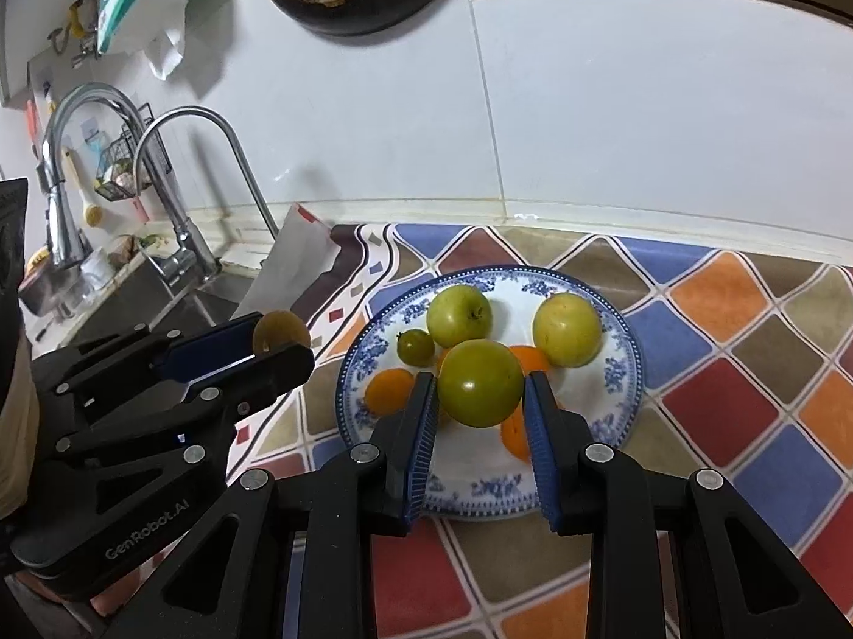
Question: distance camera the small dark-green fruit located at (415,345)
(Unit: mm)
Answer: Around 269 millimetres

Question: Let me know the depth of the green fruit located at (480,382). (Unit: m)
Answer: Around 0.111 metres

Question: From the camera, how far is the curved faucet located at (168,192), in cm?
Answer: Around 41.1 centimetres

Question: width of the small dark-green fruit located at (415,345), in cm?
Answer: Around 2.8 centimetres

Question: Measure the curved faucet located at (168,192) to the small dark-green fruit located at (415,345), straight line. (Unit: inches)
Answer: Around 19.0 inches

